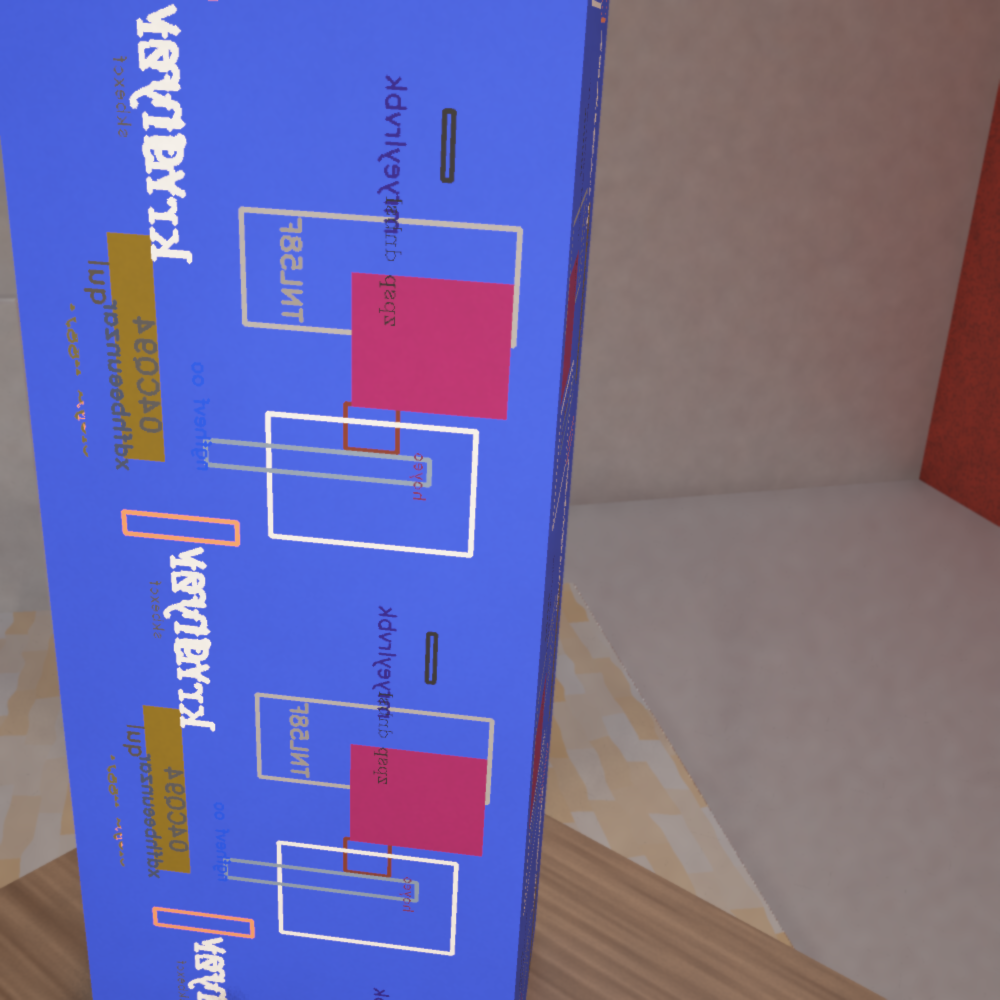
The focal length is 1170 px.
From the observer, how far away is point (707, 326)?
3.25 m

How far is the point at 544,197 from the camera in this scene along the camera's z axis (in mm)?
137

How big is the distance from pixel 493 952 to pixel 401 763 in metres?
0.04

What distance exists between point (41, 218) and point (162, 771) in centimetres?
8.2

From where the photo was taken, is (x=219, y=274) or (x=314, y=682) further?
(x=314, y=682)

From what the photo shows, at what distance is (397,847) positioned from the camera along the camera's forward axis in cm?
17.5

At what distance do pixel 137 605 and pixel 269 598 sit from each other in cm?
1.9

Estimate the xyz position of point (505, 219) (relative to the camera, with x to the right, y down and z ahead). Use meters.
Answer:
(0.001, -0.033, 0.139)

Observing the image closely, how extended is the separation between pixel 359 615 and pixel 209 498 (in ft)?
0.09

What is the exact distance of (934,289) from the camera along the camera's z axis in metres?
3.42

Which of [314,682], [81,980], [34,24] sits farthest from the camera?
[81,980]

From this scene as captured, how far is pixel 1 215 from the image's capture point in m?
2.60

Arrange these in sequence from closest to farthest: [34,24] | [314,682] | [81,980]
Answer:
[34,24]
[314,682]
[81,980]

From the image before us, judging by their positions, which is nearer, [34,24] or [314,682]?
[34,24]

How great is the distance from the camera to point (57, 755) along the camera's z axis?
106.5 cm

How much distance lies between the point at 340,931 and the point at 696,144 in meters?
3.06

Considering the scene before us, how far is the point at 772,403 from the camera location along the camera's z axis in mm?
3406

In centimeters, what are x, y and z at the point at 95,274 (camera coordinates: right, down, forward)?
(-5.1, -2.8, 14.7)

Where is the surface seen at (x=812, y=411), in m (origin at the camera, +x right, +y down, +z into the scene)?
(0.925, -0.262, 3.459)

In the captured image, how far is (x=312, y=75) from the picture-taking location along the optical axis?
0.14 metres

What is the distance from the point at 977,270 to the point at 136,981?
355.6 centimetres

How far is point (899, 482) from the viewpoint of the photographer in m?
3.64
